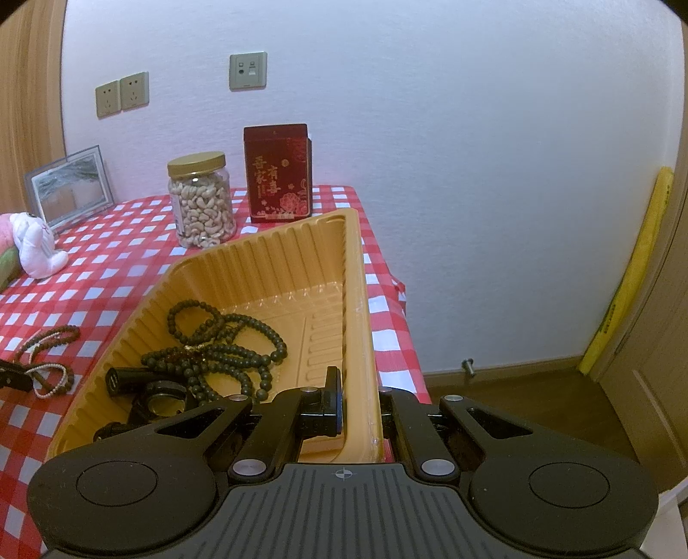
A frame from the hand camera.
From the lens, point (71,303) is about 33.3cm away.
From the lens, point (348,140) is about 67.3cm away.
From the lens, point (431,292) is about 93.6cm away.
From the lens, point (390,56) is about 55.7cm away.
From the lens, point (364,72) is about 57.9cm away.
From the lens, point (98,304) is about 33.5cm away.
